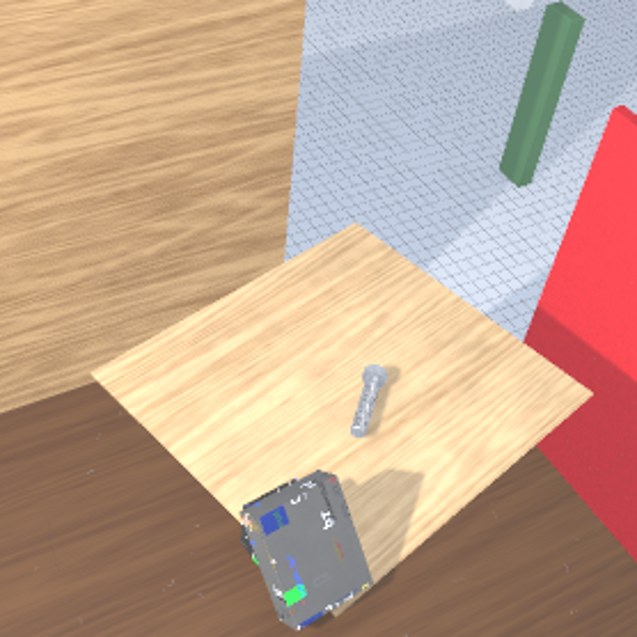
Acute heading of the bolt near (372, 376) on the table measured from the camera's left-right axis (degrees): 75 deg
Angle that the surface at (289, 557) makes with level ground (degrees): 49 deg
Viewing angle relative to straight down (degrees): 45 deg
